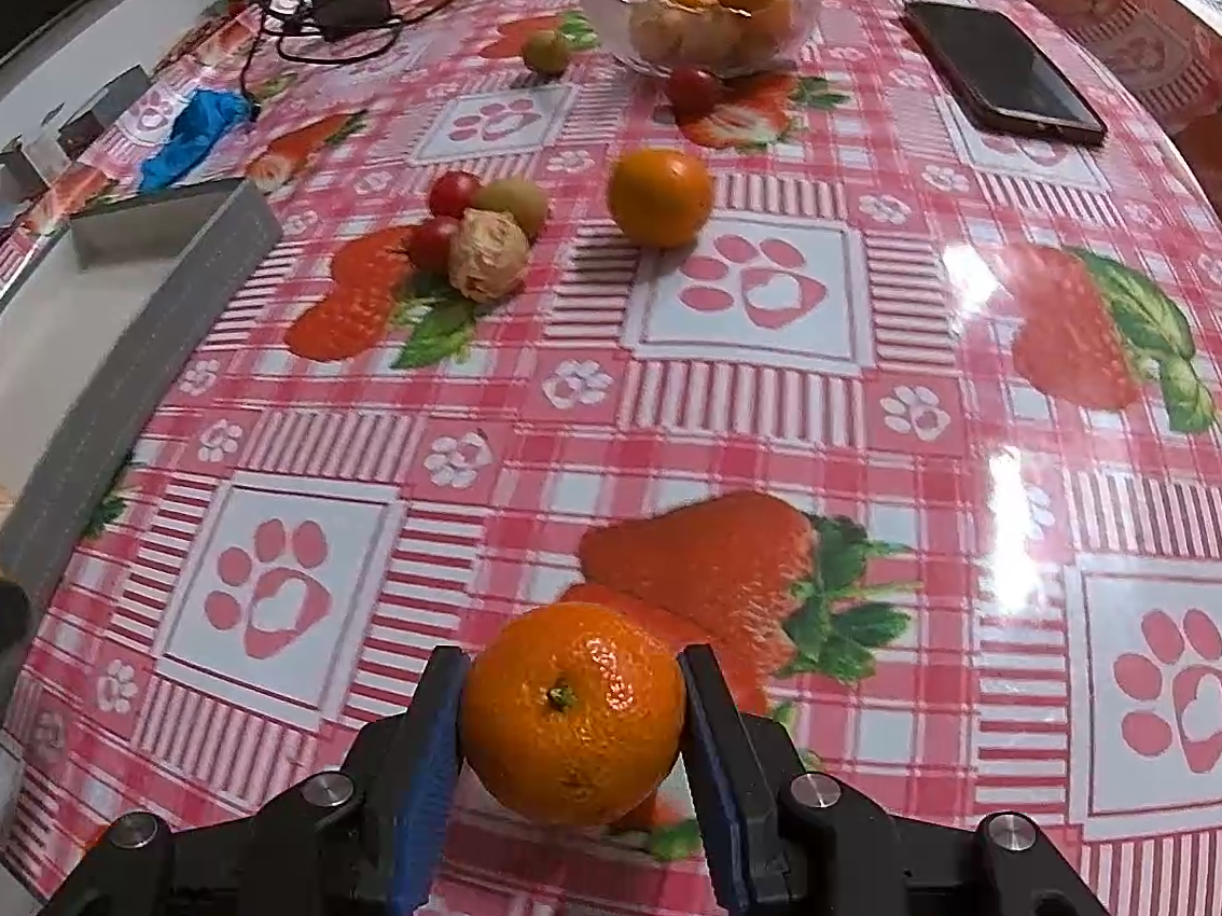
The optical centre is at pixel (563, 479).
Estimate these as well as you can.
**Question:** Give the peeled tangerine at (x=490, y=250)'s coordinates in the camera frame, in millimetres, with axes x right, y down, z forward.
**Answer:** (-25, -75, 195)

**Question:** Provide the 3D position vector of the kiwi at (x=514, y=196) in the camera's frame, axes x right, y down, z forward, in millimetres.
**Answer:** (-20, -100, 208)

